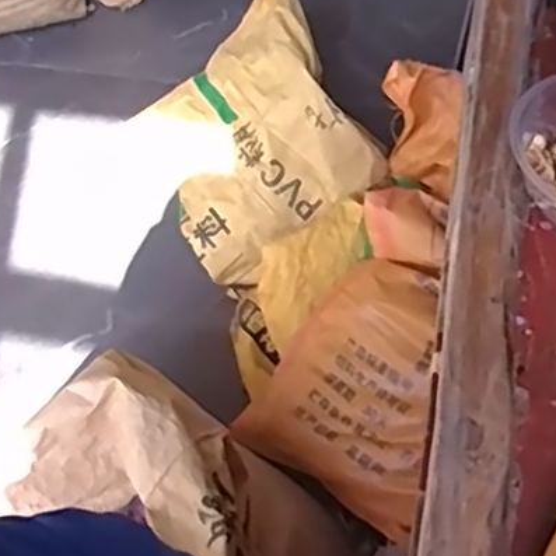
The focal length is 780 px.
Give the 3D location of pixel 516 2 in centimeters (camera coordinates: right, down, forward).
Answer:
(20.7, -24.0, 67.2)

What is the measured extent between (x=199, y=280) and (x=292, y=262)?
0.220 m

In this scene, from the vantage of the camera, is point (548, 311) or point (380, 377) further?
point (380, 377)

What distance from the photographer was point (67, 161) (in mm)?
1479

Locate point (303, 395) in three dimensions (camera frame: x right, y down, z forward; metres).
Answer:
(0.031, 0.151, 1.046)

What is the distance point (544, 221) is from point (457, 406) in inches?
6.55

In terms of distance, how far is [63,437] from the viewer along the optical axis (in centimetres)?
90.1

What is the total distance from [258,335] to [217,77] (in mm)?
512

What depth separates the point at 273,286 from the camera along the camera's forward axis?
115.3cm

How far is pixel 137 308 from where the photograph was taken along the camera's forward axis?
129.2cm

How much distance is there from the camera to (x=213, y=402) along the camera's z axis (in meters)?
1.325

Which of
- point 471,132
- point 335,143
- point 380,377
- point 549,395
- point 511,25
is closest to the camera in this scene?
point 549,395

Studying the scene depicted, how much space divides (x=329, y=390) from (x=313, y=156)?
36.7 cm

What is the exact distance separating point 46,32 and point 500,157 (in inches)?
54.27

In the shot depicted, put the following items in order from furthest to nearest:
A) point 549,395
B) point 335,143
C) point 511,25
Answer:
point 335,143, point 511,25, point 549,395

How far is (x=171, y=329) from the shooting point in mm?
1301

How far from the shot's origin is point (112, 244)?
1.422 metres

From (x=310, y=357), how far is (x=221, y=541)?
311 millimetres

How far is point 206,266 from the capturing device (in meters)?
1.262

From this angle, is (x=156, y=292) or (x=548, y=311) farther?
(x=156, y=292)

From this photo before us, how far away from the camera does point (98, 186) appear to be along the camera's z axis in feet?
4.737

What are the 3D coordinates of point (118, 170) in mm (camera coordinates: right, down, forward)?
(-302, -203, 1450)

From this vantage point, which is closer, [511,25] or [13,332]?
[511,25]
